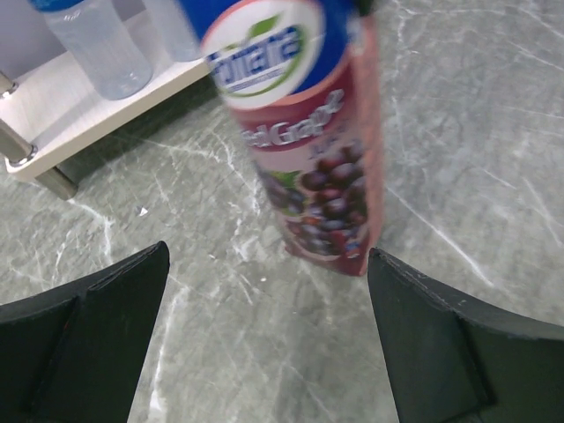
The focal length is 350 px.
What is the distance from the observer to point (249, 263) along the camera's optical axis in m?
0.30

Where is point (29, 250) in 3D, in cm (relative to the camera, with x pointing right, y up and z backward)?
(-27.1, -4.0, -36.8)

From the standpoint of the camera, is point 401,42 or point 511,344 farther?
point 401,42

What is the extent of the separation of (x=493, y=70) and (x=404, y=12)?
16.4cm

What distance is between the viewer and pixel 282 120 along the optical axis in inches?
6.12

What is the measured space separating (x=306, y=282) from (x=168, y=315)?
0.12 meters

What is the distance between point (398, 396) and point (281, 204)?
13.1 centimetres

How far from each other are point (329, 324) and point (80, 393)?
198mm

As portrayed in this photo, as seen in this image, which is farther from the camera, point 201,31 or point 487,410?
point 201,31

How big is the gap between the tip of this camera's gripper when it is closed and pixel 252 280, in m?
0.15

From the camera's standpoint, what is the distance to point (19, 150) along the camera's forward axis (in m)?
0.34

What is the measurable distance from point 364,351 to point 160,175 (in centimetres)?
28.0

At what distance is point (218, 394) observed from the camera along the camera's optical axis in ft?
0.82

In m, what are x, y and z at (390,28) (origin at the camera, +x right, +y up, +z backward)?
(0.145, 0.243, -0.450)

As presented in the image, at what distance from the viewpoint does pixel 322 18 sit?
0.411ft

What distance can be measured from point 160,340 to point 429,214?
247 millimetres

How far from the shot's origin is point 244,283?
293mm

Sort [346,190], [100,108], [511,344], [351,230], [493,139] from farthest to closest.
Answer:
1. [100,108]
2. [493,139]
3. [351,230]
4. [346,190]
5. [511,344]

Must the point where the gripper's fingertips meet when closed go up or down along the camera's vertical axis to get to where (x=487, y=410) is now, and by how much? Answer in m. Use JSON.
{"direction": "down", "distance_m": 0.021}

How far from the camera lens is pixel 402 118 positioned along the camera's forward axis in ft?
1.18

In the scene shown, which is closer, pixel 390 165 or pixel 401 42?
pixel 390 165

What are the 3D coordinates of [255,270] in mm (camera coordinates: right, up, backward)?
(-22, -49, -298)

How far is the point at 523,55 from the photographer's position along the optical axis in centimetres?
37.2

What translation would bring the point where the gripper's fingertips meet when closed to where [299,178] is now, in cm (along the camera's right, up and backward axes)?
(1.6, 3.7, -3.9)

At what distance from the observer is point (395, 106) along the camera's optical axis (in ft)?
1.21

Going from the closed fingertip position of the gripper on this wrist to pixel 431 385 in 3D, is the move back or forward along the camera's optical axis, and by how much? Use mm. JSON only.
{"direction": "back", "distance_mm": 63}

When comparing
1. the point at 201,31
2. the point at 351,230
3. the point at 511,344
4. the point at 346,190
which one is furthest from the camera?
the point at 351,230
